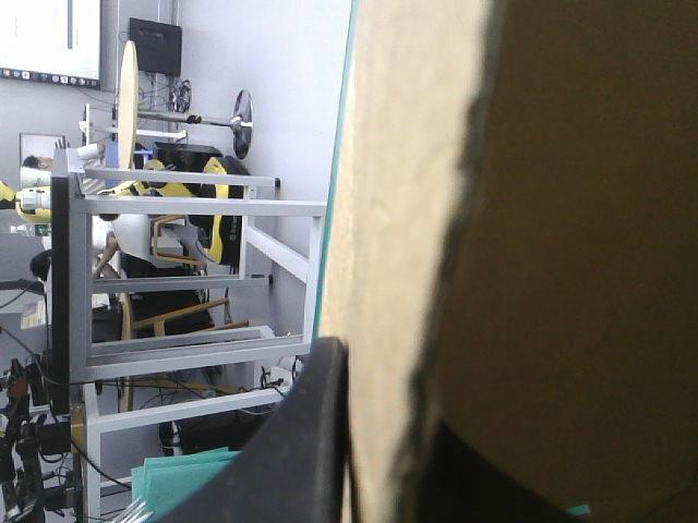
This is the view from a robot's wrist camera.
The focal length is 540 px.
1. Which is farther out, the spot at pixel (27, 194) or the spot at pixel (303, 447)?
It's the spot at pixel (27, 194).
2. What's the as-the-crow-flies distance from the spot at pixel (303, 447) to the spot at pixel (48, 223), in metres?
2.52 m
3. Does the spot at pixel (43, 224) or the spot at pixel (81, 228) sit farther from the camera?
The spot at pixel (43, 224) is further.
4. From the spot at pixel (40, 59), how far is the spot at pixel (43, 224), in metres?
It's about 2.80 m.
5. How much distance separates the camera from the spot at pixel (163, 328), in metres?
The depth is 3.12 m.
